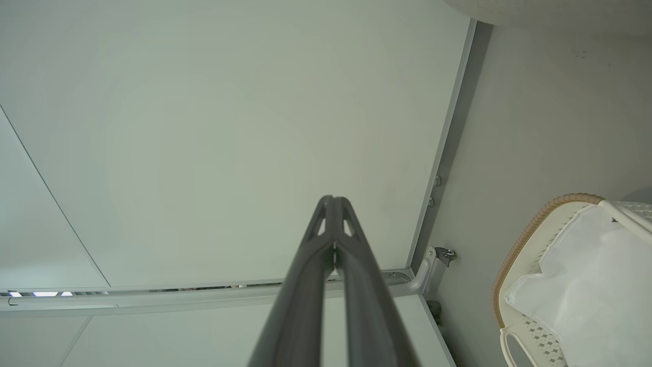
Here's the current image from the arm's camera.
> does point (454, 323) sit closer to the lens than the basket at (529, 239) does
nope
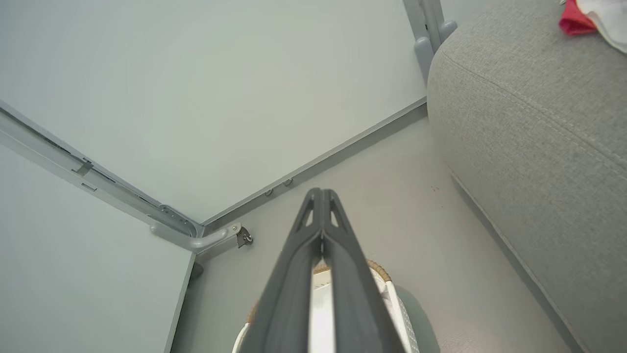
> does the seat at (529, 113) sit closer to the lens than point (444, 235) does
yep
